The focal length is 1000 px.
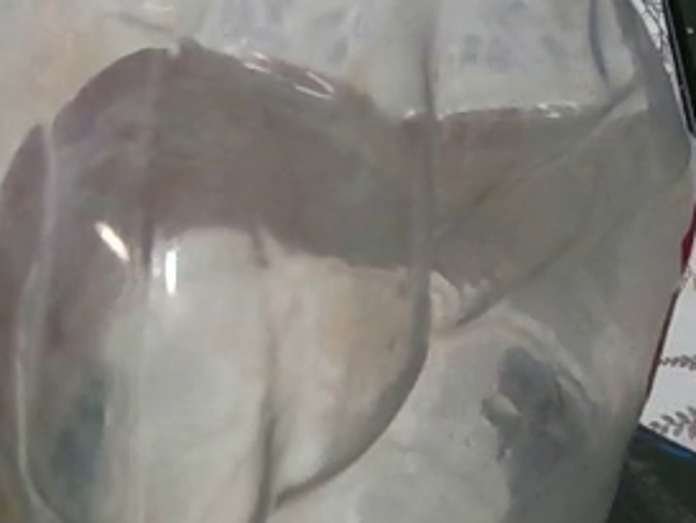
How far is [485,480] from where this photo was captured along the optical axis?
8.5cm

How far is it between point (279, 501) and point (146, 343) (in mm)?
16

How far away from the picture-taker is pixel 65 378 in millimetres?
75

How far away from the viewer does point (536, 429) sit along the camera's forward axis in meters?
0.087

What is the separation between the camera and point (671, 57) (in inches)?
13.83

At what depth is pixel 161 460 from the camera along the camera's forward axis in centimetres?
7.4

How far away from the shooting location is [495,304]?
0.083m

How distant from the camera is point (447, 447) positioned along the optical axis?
0.082m

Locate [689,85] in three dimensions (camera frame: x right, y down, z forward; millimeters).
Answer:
(118, -61, 348)

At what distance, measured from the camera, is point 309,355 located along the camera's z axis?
0.249 feet

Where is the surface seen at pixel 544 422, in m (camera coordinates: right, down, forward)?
(0.017, 0.014, 0.087)

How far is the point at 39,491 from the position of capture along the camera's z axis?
0.077m

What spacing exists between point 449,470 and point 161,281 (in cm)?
2.8

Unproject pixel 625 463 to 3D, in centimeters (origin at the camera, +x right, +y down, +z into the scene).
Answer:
(2.7, 2.0, 9.9)

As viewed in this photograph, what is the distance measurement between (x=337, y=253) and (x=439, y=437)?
18 mm
